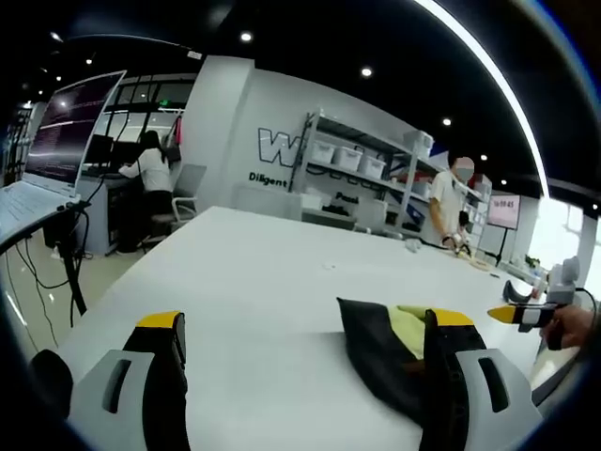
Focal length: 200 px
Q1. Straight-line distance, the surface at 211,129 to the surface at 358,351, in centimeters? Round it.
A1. 258 centimeters

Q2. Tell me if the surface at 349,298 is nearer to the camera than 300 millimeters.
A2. No

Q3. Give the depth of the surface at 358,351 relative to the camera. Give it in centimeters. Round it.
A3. Looks like 21 centimeters.

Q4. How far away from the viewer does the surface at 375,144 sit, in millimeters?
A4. 2599 millimeters, roughly.

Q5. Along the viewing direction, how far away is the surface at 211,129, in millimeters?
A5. 2051 millimeters from the camera.

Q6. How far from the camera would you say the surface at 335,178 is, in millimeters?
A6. Roughly 2889 millimeters from the viewpoint.

